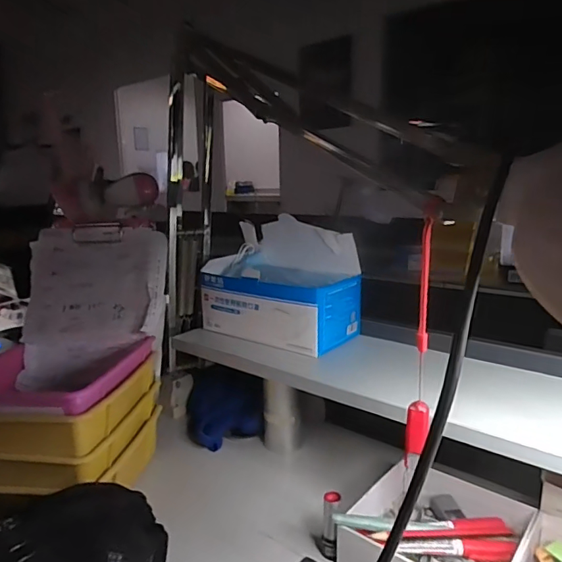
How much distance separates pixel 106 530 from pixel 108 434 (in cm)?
9.7

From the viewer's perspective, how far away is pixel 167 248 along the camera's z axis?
59.0 cm

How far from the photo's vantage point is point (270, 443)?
59.9 centimetres

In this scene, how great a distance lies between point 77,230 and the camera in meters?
0.598

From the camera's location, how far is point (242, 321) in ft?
1.939

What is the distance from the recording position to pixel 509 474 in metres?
0.528

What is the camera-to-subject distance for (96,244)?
59.5 centimetres

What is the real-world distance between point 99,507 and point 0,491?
0.386 ft

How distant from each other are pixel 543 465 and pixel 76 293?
52.3 cm

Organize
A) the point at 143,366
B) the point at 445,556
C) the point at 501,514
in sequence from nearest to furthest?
1. the point at 445,556
2. the point at 501,514
3. the point at 143,366

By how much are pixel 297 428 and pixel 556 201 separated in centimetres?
47.8

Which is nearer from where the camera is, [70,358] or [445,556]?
[445,556]

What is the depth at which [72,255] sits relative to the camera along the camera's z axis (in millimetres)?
593

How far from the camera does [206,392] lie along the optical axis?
2.248 ft

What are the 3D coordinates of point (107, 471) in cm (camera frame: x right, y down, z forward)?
(-16.9, 18.6, 46.0)

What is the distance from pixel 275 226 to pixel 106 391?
12.03 inches

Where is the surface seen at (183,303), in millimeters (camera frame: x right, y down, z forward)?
(-133, 31, 643)

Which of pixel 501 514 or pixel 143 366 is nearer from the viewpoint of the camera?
pixel 501 514

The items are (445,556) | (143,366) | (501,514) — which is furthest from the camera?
(143,366)

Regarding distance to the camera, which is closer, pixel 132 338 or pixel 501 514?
pixel 501 514

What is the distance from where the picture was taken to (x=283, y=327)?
0.563 meters

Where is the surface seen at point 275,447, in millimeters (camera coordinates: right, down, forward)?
(-7, 212, 599)

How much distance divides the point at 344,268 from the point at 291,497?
11.44 inches
